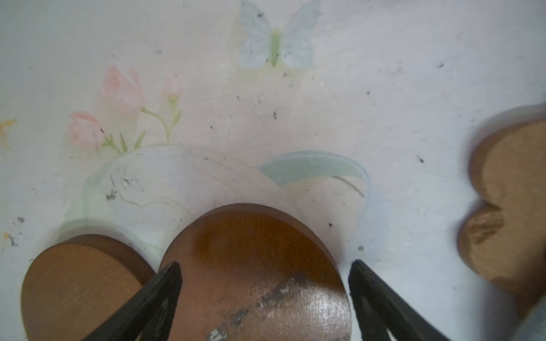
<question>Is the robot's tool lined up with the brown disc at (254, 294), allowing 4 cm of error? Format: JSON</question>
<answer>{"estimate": true}</answer>
